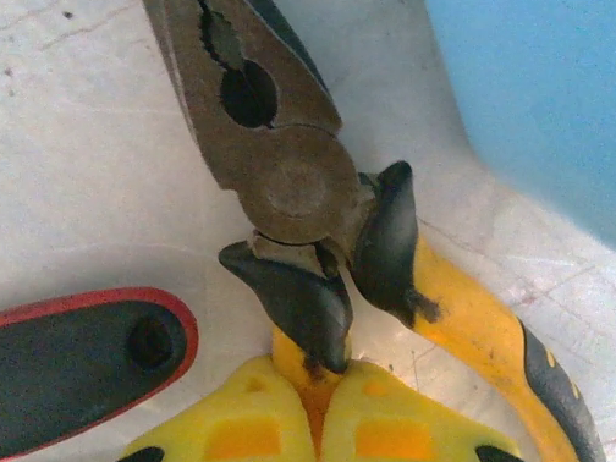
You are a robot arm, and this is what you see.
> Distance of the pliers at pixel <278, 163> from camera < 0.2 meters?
yes
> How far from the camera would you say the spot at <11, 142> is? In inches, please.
approx. 3.1 inches
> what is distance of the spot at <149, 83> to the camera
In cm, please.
approx. 7.7 centimeters
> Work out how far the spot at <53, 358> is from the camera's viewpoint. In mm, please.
approx. 75 millimeters
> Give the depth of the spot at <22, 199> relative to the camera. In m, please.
approx. 0.082 meters
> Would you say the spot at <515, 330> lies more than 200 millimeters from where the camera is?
no
